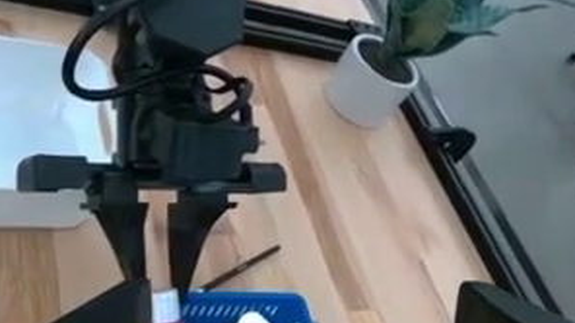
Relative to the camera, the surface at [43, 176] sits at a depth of 36.1 cm.
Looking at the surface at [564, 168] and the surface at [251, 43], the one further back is the surface at [564, 168].
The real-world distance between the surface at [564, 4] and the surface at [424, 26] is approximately 427.5 cm.
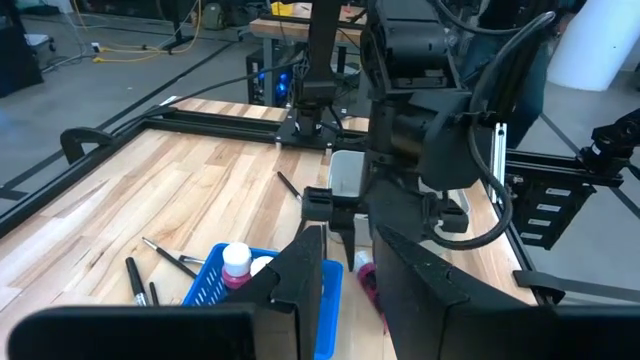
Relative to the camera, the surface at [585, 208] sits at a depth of 208.5 cm.
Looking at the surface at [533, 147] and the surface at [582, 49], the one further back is the surface at [582, 49].
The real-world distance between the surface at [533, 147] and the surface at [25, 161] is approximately 365.1 cm.
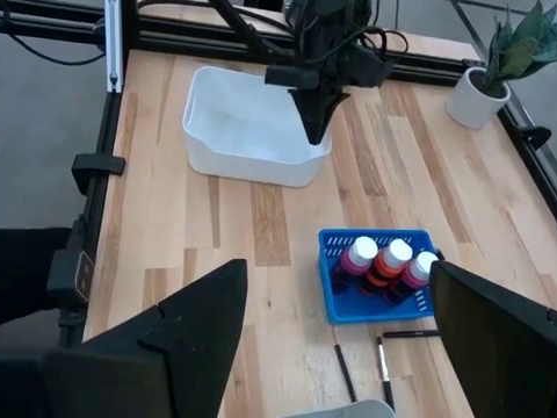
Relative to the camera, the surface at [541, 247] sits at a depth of 58.8 cm.
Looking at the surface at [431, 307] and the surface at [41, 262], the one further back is the surface at [41, 262].
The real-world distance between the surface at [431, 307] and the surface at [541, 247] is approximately 28.0 cm.
